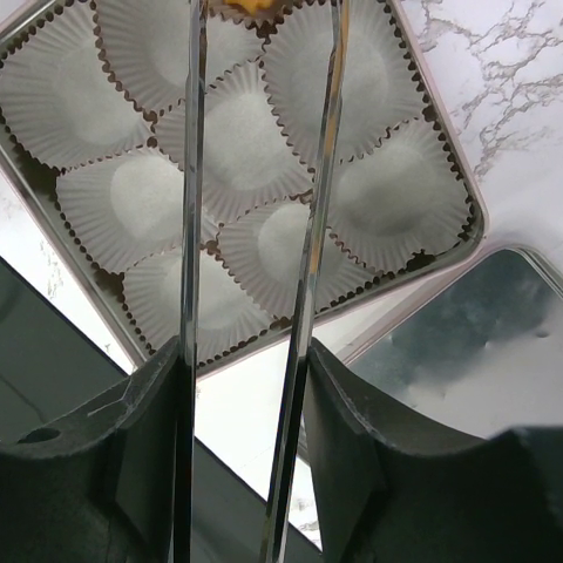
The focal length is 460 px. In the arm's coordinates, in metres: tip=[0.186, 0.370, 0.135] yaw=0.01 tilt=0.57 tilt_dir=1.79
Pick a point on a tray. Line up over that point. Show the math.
Tray: pixel (33, 181)
Where the gripper would land: (271, 257)
Offset right in the picture ≈ -0.120 m
Offset up in the picture ≈ 0.044 m
Picture right, in the arm's axes = (cos(yaw), sin(yaw)) = (cos(0.01), sin(0.01)) = (1.000, 0.010)
Picture up, in the arm's axes = (-sin(yaw), cos(yaw)) = (-0.010, 1.000)
Move = offset right · picture right + offset up · picture up = -0.120 · (1.000, 0.010) + 0.044 · (-0.010, 1.000) = (-0.120, 0.043) m
Target = tip + move = (0.186, 0.370) + (-0.120, 0.043) = (0.066, 0.413) m
Distance to move = √((-0.120)² + 0.043²) = 0.127 m
Already lined up (within 0.02 m)? 0.127 ≥ 0.02, so no
